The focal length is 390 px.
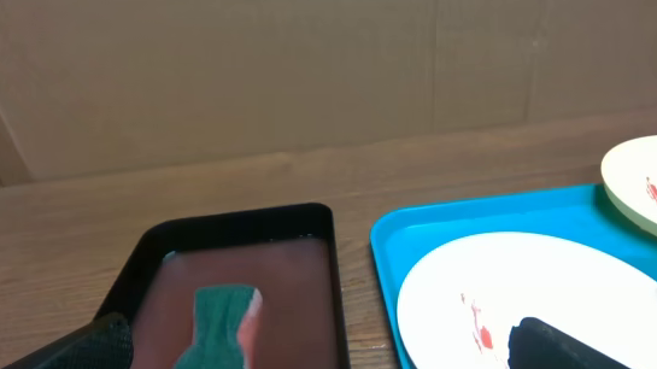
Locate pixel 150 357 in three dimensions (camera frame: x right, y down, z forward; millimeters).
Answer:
(-136, 132, 291)

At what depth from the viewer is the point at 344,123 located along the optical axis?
60.8 cm

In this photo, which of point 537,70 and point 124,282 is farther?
point 537,70

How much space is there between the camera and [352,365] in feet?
0.887

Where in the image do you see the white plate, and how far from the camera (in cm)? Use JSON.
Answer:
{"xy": [538, 304], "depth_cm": 29.3}

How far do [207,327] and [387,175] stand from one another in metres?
0.299

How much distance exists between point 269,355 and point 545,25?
561 millimetres

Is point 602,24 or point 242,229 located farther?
point 602,24

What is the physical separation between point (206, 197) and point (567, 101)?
555 millimetres

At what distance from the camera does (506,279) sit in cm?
31.8

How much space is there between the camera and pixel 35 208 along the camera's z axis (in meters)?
0.549

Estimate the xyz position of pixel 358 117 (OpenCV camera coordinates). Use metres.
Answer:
(0.046, -0.102, 0.604)

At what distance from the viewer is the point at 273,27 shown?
0.539m

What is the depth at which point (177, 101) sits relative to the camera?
0.580 m

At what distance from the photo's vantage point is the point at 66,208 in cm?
53.6

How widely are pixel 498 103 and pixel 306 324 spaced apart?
0.470 m

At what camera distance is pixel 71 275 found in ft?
1.311

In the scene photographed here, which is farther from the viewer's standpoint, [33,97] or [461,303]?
[33,97]
